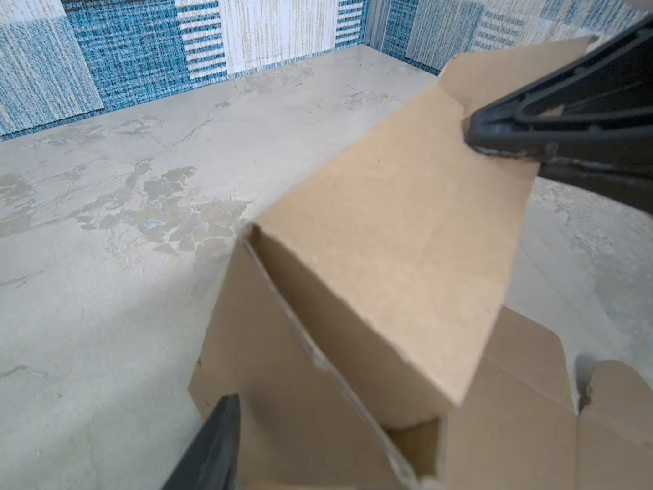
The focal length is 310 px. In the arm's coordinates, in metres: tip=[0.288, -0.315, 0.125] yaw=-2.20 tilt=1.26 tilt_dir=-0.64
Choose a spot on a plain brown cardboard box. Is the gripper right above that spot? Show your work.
Plain brown cardboard box: at (418, 193)
Spot straight below the gripper: (290, 479)
Gap right in the picture ≈ 0.034 m
Gap up in the picture ≈ 0.036 m
Picture right, in the arm's axes = (cos(yaw), sin(yaw)) = (cos(-2.20), sin(-2.20)) = (-0.589, -0.808)
Picture up, in the arm's axes = (-sin(yaw), cos(yaw)) = (0.808, -0.589)
Move = gap right × picture right + gap up × picture up = 0.034 × (-0.589, -0.808) + 0.036 × (0.808, -0.589) = (0.009, -0.049) m
Target = tip + move = (0.288, -0.315) + (0.009, -0.049) = (0.297, -0.364) m
Distance to move = √(0.009² + (-0.049)²) = 0.050 m
Lined up (within 0.02 m)? 0.050 ≥ 0.02, so no
